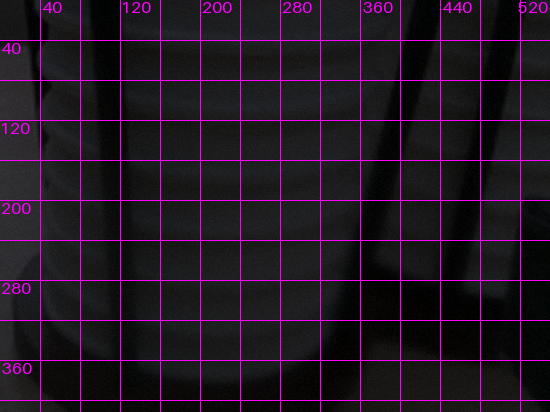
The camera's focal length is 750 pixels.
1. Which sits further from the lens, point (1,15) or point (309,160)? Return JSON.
{"value": "point (1,15)"}
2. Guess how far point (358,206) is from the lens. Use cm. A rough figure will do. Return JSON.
{"value_cm": 21}
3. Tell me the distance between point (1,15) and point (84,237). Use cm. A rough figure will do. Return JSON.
{"value_cm": 151}
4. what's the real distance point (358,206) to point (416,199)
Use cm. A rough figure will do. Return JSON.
{"value_cm": 3}
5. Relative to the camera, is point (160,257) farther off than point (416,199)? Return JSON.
{"value": false}
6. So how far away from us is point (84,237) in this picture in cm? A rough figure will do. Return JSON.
{"value_cm": 18}
